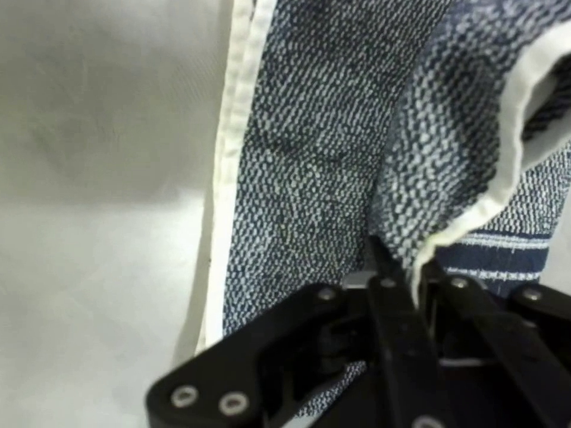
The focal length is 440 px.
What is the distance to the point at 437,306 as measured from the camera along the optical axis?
127 millimetres

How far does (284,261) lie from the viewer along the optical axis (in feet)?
0.67

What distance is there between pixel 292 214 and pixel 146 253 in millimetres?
64

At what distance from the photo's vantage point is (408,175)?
0.480ft

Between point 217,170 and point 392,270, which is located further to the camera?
point 217,170

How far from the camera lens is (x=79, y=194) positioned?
16.8 centimetres

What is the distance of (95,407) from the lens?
7.67 inches

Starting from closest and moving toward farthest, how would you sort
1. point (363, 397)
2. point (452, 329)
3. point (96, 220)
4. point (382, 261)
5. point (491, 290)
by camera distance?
point (363, 397) → point (452, 329) → point (382, 261) → point (96, 220) → point (491, 290)

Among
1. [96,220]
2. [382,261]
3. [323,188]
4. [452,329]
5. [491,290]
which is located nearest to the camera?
[452,329]

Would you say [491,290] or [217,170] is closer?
[217,170]

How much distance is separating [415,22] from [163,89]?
4.56 inches

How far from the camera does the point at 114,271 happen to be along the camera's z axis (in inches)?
7.15

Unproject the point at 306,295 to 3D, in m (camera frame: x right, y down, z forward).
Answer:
(0.006, 0.022, 0.119)

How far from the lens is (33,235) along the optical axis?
0.544 ft

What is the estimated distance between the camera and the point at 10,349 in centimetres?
17.4

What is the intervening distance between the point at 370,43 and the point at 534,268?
16.0 centimetres

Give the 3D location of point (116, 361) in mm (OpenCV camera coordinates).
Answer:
(-71, 63, 193)

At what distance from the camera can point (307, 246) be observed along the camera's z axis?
20.7 centimetres

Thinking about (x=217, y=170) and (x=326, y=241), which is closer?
(x=217, y=170)

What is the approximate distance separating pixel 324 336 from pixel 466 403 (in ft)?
0.14

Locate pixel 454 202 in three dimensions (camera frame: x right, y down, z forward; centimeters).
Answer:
(5.7, -0.4, 14.3)

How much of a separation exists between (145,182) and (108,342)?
0.07 metres

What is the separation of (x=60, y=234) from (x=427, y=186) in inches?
5.28
